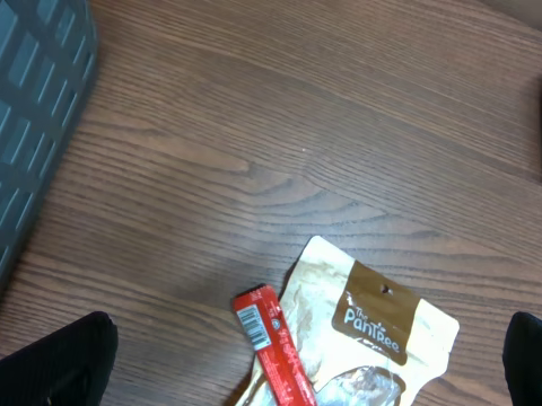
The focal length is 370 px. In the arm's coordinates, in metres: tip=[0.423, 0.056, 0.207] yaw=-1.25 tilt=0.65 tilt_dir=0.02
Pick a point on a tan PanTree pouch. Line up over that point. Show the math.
Tan PanTree pouch: pixel (374, 336)
Spot straight below the gripper: (245, 284)
Error right in the picture ≈ 0.101 m
Error up in the picture ≈ -0.040 m
Picture right, in the arm's axes = (cos(yaw), sin(yaw)) = (cos(-1.25), sin(-1.25)) = (0.315, -0.949)
Picture up, in the arm's axes = (-sin(yaw), cos(yaw)) = (0.949, 0.315)
Move = error right × picture right + error up × picture up = 0.101 × (0.315, -0.949) + (-0.040) × (0.949, 0.315) = (-0.006, -0.108) m
Target = tip + move = (0.423, 0.056) + (-0.006, -0.108) = (0.417, -0.052) m
Distance to move = √((-0.006)² + (-0.108)²) = 0.108 m
Lined up already (within 0.02 m)? 0.108 ≥ 0.02, so no
